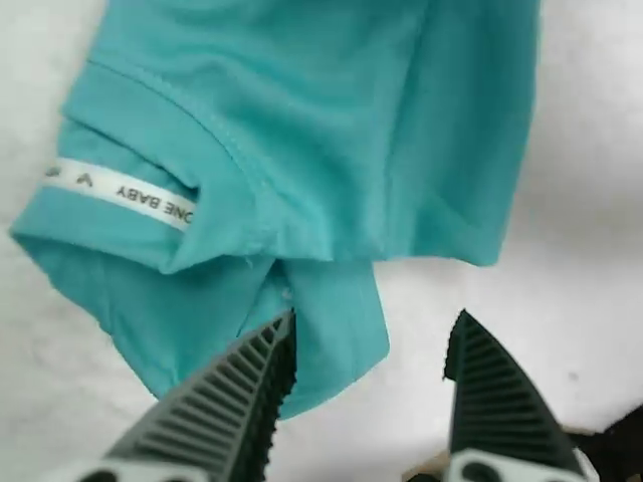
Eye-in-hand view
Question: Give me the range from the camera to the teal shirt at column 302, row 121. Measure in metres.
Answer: 0.169 m

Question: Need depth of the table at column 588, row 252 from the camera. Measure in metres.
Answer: 0.197 m

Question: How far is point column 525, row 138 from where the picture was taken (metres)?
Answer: 0.173 m

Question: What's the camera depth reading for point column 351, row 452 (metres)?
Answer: 0.249 m

